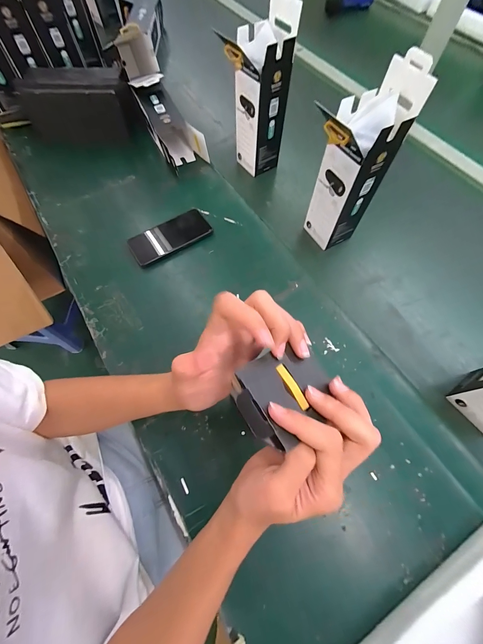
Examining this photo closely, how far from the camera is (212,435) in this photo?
0.408 meters

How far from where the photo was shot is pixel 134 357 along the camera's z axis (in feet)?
1.482

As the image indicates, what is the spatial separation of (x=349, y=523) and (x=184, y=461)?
0.240 m

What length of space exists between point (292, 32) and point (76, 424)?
71.3 centimetres

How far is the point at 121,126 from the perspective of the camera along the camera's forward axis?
26.18 inches

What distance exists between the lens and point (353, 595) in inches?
13.07

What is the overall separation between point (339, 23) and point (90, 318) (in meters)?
1.526

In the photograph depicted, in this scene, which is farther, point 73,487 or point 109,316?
point 109,316

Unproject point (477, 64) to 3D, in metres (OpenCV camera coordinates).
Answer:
(0.781, -0.852, 0.896)

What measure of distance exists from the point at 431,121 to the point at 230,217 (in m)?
1.034

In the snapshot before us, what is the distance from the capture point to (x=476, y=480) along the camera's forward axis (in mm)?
385

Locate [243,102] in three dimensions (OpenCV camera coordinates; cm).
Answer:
(0.4, -44.2, 54.6)

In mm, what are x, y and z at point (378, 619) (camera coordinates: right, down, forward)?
(162, 353, 321)

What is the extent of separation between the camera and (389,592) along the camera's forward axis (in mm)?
333

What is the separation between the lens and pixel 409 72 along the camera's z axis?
356 mm

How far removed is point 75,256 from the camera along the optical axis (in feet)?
1.777

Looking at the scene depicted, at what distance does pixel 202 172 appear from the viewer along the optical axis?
0.637 m

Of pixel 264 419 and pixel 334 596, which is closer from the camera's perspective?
pixel 264 419

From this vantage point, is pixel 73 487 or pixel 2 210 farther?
pixel 2 210

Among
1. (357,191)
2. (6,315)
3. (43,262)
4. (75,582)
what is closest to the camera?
(75,582)

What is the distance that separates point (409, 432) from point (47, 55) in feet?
3.706

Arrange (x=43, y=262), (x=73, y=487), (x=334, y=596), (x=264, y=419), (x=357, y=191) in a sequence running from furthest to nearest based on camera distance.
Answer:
(x=43, y=262)
(x=357, y=191)
(x=73, y=487)
(x=334, y=596)
(x=264, y=419)

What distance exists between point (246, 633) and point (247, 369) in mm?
338
